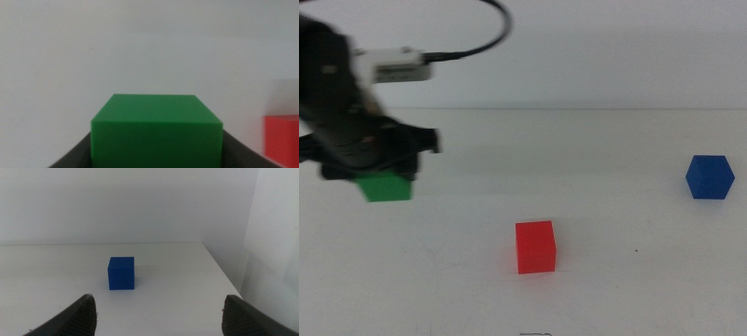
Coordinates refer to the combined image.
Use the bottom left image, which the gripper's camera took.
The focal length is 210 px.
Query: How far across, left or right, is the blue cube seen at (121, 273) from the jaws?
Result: left 2.4 inches
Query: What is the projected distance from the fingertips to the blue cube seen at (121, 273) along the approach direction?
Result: roughly 10.5 inches
